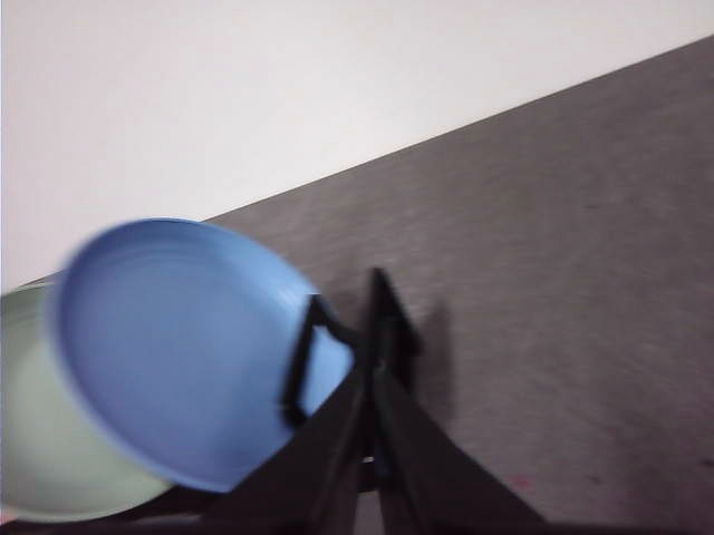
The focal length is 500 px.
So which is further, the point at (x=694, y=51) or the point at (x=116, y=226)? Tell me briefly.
It's the point at (x=694, y=51).
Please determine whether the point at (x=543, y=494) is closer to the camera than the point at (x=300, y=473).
nope
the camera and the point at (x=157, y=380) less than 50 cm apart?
yep
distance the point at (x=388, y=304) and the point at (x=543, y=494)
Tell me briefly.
14.6 cm or so.
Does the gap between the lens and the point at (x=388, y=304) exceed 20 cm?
yep
